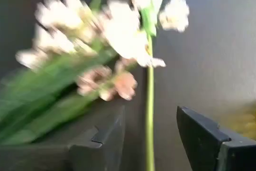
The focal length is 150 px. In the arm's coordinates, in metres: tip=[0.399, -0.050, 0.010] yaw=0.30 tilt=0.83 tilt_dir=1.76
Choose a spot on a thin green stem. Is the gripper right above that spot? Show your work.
Thin green stem: pixel (150, 109)
Spot straight below the gripper: (150, 117)
Offset right in the image ≈ -0.001 m
Offset up in the image ≈ 0.007 m
Image right, in the arm's axes = (cos(yaw), sin(yaw)) = (cos(0.30), sin(0.30)) = (0.955, 0.296)
Image up, in the arm's axes = (-sin(yaw), cos(yaw)) = (-0.296, 0.955)
Move = offset right * image right + offset up * image up = -0.001 * (0.955, 0.296) + 0.007 * (-0.296, 0.955) = (-0.003, 0.006) m
Goal = tip + move = (0.399, -0.050) + (-0.003, 0.006) = (0.396, -0.044) m
Length of the move = sqrt((-0.003)^2 + 0.006^2) = 0.007 m
Lined up (within 0.02 m)? 0.007 < 0.02, so yes
